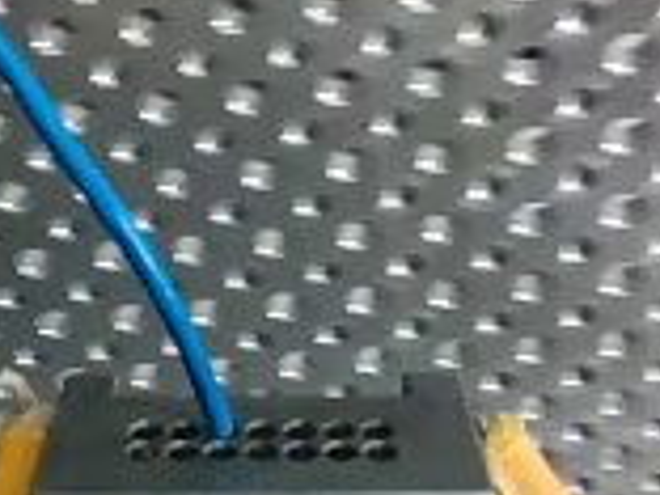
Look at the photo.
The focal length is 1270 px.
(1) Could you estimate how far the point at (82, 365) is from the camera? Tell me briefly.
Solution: The point at (82, 365) sits 33.2 centimeters from the camera.
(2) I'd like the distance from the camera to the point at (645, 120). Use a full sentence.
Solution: Along the camera's viewing axis, the point at (645, 120) is 28.3 centimeters out.
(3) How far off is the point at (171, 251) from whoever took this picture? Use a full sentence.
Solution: The point at (171, 251) lies at roughly 30.8 centimeters from the camera.
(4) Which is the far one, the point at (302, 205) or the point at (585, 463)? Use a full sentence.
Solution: Between the point at (585, 463) and the point at (302, 205), the one that lies farther from the camera is the point at (585, 463).
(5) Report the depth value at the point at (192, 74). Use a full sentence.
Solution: The distance between the camera and the point at (192, 74) comes out to 27.9 centimeters.
